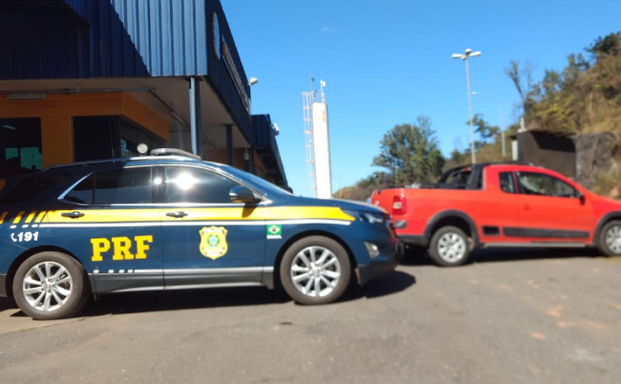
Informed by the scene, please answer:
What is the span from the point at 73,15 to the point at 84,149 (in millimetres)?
3116

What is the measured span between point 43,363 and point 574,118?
2761 cm

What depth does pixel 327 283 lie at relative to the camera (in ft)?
17.1

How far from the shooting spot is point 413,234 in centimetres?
742

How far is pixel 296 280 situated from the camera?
16.9ft

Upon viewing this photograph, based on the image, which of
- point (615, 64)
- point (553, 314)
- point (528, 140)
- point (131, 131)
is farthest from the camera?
point (615, 64)

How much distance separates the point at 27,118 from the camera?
10.2m

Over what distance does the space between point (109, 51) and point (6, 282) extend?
17.4 ft

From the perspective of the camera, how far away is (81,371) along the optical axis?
11.8 ft

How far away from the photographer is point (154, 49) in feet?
29.2

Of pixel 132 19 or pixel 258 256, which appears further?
pixel 132 19

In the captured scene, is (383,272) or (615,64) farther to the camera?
(615,64)

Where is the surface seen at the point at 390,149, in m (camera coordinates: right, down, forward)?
(11.37, -6.01, 63.38)

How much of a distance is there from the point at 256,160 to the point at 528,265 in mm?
19351

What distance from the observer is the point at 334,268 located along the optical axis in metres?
5.22

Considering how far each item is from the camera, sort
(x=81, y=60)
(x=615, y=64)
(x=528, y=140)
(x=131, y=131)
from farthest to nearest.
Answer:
(x=615, y=64), (x=528, y=140), (x=131, y=131), (x=81, y=60)

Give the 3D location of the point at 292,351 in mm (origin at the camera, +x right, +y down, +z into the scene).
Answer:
(-159, 1378, 3830)

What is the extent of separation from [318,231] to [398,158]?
58.9m

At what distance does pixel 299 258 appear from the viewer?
5.17 metres

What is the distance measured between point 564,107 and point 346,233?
1072 inches

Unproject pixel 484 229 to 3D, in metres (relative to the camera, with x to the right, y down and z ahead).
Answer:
(2.98, 0.64, 7.62)

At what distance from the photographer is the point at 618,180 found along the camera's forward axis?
17.2 meters

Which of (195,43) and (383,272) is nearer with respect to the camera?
(383,272)
